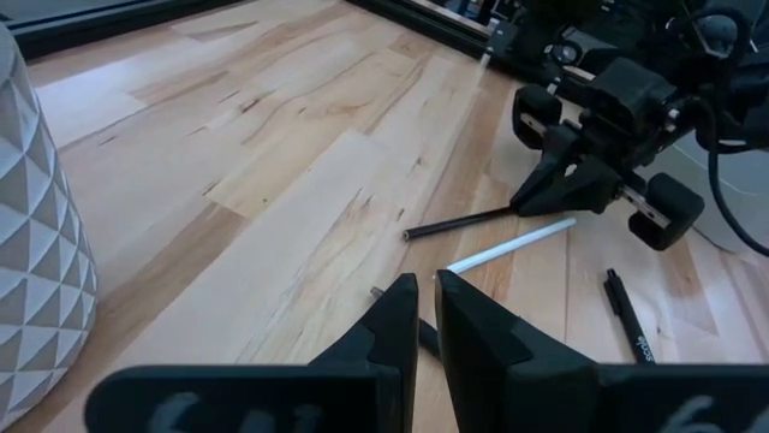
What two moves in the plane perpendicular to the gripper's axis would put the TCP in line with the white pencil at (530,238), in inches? right by 4 in and down by 3 in
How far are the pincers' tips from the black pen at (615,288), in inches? about 10 in
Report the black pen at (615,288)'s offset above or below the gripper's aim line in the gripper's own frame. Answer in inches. down by 4 in
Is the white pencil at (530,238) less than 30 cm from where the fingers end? yep
